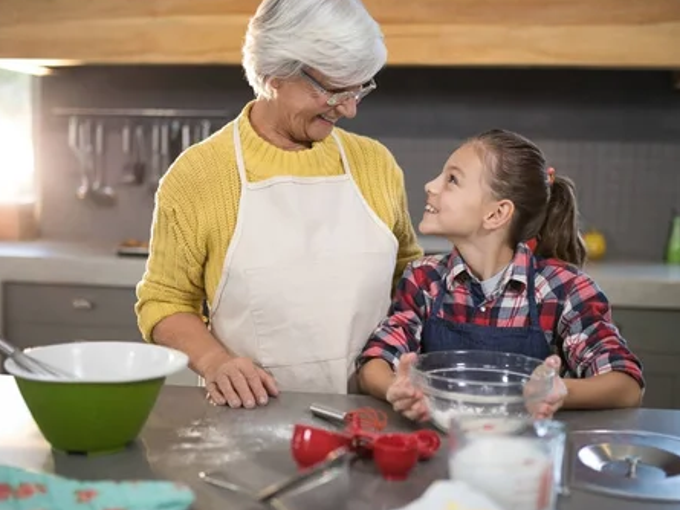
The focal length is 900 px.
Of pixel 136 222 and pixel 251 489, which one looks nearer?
pixel 251 489

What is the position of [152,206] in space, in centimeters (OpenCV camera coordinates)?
(-77, -20, 369)

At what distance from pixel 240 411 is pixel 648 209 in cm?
251

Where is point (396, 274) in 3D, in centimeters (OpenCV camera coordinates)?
(12, 4, 188)

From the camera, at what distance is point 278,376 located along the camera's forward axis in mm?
1731

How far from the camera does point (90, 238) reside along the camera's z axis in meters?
3.67

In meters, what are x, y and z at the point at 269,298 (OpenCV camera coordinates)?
(-0.13, 0.08, 1.68)

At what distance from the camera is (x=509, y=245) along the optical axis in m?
1.73

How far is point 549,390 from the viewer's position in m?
1.18

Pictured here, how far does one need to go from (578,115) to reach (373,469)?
260cm

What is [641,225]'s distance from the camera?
3.45 m

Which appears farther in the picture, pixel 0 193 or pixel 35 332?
pixel 0 193

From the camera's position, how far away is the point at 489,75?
3.43 m

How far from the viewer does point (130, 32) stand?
10.1ft

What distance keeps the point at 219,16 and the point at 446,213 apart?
163cm

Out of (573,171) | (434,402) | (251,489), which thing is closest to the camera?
(251,489)

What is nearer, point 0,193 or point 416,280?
point 416,280

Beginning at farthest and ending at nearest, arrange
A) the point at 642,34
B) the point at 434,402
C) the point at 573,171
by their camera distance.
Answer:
the point at 573,171 > the point at 642,34 > the point at 434,402

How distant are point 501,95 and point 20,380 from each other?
105 inches

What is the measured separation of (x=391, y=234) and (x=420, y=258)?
8 cm

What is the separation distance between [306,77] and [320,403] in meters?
0.59

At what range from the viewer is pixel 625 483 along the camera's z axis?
1091 millimetres

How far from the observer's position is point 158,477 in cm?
108
